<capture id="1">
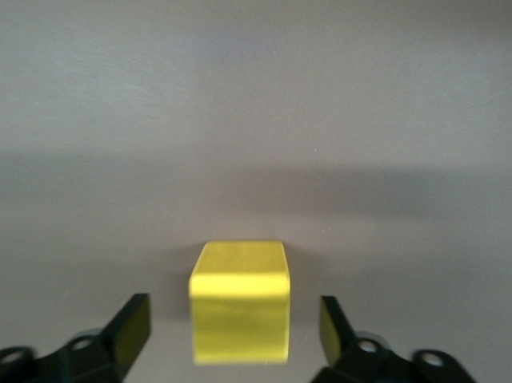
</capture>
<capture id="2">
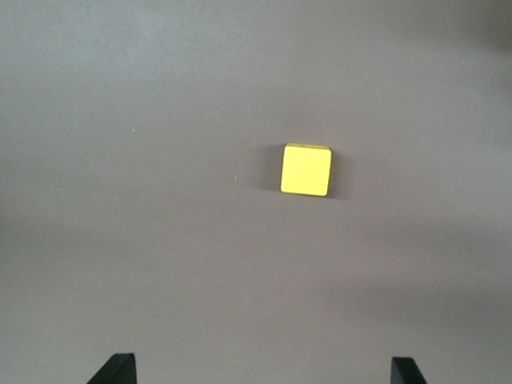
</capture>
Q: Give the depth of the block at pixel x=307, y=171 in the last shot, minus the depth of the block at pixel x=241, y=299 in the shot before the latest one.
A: 0.307 m.
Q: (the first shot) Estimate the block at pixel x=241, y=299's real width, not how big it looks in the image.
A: 0.050 m.
